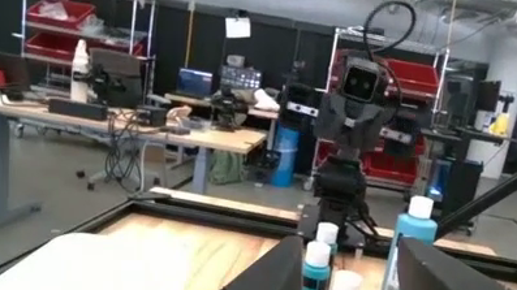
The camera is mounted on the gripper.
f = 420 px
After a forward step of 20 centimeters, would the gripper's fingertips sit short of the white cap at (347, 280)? Yes
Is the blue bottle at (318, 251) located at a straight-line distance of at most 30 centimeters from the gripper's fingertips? No
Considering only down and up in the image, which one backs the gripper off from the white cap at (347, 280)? Up
